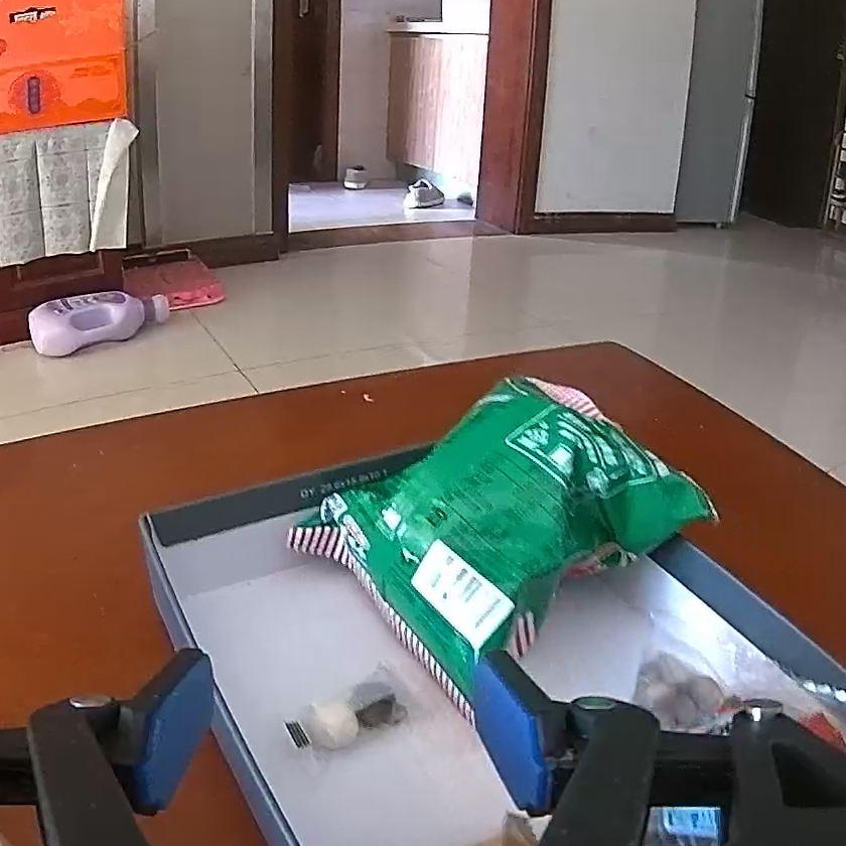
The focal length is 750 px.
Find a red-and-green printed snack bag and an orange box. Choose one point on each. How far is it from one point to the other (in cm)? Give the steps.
Red-and-green printed snack bag: at (466, 543), depth ≈ 22.3 cm
Orange box: at (35, 47), depth ≈ 127.5 cm
Difference across the image ≈ 117.3 cm
Depth difference = 127.5 − 22.3 = 105.2 cm
Distance = √(difference across the image² + depth difference²) = √(117.3² + 105.2²) = 157.6 cm
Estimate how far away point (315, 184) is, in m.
3.250
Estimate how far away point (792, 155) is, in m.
3.320
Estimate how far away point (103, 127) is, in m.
1.424
